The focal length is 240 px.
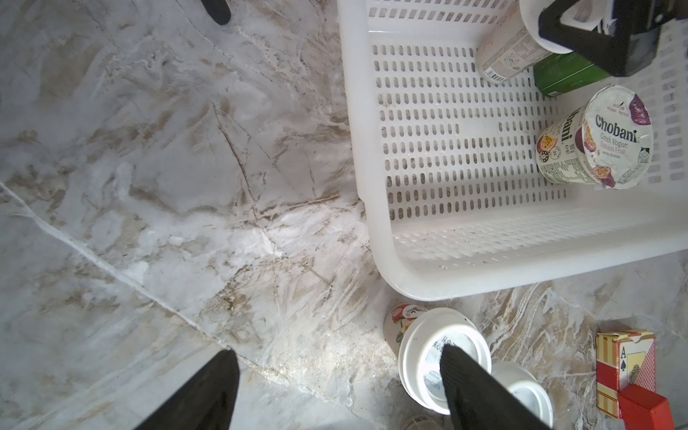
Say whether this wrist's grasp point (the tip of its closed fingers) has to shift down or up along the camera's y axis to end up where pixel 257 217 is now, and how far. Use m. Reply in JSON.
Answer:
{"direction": "up", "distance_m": 0.055}

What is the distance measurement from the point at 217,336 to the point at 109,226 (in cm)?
12.3

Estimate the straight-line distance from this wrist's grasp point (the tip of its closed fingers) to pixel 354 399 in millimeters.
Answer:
183

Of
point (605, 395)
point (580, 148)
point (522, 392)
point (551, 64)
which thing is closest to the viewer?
point (522, 392)

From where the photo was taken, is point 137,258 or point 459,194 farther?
point 459,194

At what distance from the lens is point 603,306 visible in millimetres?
310

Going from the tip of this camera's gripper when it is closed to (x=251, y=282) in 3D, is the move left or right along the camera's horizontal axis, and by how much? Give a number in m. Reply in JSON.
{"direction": "left", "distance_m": 0.082}

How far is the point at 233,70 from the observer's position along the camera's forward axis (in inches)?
8.52

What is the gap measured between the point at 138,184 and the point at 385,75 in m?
0.241

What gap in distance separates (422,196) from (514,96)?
0.157 m

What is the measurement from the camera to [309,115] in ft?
0.756

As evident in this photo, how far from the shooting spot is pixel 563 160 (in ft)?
0.802

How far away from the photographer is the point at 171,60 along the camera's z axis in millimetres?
206

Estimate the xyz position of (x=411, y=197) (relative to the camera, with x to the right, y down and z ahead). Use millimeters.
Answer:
(73, -24, 246)

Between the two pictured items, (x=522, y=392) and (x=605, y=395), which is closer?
(x=522, y=392)

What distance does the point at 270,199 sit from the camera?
222 mm

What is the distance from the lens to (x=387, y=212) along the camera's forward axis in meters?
0.138

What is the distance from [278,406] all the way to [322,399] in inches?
1.62

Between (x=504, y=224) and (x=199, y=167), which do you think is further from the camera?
(x=504, y=224)

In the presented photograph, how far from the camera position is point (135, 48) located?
7.90 inches

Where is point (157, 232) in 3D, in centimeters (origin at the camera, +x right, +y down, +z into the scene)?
(-15.5, 0.8, 20.4)

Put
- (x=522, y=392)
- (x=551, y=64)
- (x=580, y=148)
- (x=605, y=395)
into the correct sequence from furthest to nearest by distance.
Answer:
(x=605, y=395) → (x=551, y=64) → (x=580, y=148) → (x=522, y=392)

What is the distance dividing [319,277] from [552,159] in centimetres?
27.0

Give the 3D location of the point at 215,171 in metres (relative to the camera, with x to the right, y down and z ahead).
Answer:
(-0.111, -0.042, 0.213)

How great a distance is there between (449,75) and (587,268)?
0.204 meters

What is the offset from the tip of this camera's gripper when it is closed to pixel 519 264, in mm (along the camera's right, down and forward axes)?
(117, -24, 62)

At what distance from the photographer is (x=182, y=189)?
208 mm
